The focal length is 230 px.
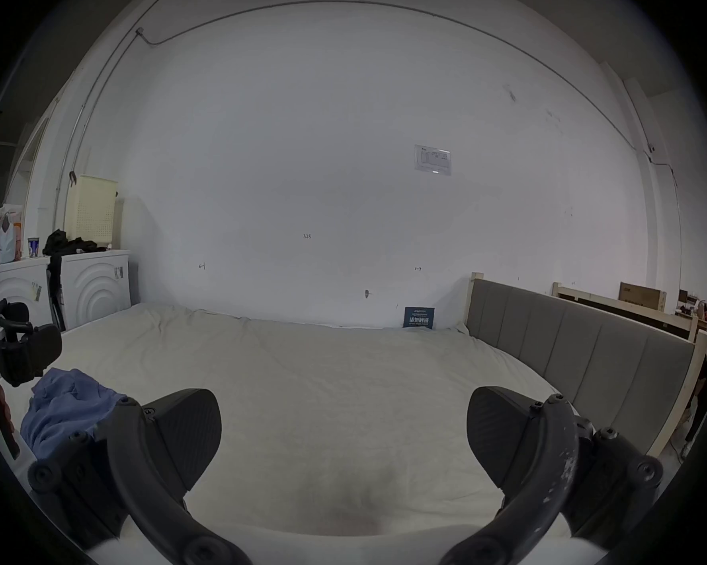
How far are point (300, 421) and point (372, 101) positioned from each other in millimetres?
1554

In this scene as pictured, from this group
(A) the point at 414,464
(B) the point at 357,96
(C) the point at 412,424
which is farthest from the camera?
(B) the point at 357,96

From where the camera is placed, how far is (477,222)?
3.937 ft

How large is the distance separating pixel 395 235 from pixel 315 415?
967mm

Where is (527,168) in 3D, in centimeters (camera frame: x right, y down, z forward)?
(124.3, -80.1, 115.8)

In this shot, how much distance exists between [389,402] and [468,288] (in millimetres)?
914

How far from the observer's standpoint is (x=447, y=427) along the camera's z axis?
442 millimetres

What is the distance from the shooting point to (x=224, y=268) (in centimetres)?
115.7

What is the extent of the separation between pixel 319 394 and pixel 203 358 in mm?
422

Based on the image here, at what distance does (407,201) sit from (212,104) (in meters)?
1.45

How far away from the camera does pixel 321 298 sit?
3.962 ft

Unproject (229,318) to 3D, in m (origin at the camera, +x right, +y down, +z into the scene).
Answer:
(-0.651, 0.190, 1.069)

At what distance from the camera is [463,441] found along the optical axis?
38.8 cm

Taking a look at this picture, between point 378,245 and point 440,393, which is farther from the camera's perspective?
point 378,245

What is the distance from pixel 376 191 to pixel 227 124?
103.8 cm

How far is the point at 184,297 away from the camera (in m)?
1.16

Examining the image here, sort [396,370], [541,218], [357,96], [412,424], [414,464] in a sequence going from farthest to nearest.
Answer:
[541,218] > [357,96] > [396,370] > [412,424] > [414,464]

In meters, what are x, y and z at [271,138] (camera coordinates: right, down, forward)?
(-0.467, -0.825, 1.071)

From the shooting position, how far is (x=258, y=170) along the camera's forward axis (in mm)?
1095

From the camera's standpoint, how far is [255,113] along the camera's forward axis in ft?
3.40

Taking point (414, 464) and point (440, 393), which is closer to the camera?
point (414, 464)

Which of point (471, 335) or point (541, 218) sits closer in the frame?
point (471, 335)

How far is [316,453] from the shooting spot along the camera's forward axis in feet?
1.19
